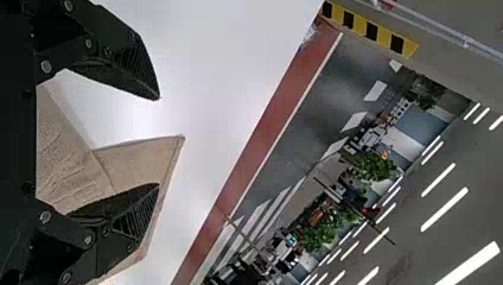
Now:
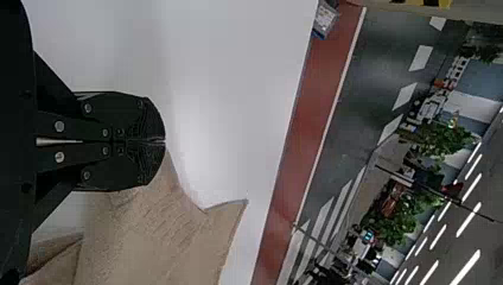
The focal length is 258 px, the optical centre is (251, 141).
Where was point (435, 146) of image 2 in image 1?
[367, 172]
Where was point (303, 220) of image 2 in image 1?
[237, 215]
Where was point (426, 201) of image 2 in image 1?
[348, 218]
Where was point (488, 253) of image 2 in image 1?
[384, 270]
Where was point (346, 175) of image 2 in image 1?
[287, 181]
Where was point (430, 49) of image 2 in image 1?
[384, 85]
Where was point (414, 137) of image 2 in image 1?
[352, 159]
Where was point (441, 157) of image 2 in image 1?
[369, 182]
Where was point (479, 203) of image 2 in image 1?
[388, 228]
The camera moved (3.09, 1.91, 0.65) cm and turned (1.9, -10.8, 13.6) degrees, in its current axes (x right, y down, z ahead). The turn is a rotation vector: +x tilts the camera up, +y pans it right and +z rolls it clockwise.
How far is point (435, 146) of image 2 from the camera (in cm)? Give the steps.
Same point in image 1: (367, 172)
Lens distortion: small
Corrected for the turn = (367, 172) rotated by (-1.9, 10.8, -13.6) degrees = (438, 147)
Disparity in x = 438 - 435 = 3 px, too small to triangulate
Estimated depth ≈ 774.3 cm
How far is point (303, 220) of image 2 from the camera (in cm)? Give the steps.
Same point in image 1: (237, 215)
Lens distortion: small
Corrected for the turn = (237, 215) rotated by (-1.9, 10.8, -13.6) degrees = (305, 221)
Disparity in x = 305 - 303 = 2 px, too small to triangulate
Estimated depth ≈ 406.5 cm
